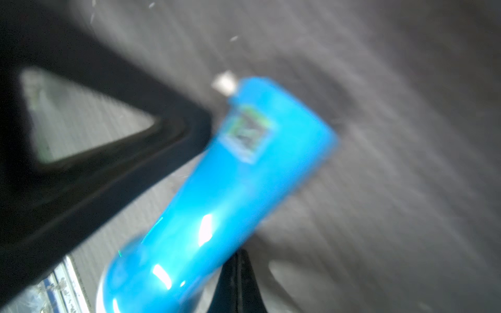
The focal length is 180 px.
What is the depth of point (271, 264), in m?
0.089
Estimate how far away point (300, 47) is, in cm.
7.6
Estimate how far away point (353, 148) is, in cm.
7.1
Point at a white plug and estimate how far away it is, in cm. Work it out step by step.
Location: (224, 82)
Edge pixels: (220, 92), (233, 73)
Apparent size = √((233 − 220)² + (92 − 73)²) = 23 px
Real size ≈ 1.1 cm
Depth = focal length × real size ÷ apparent size = 180 × 1.1 ÷ 23 = 8.6 cm
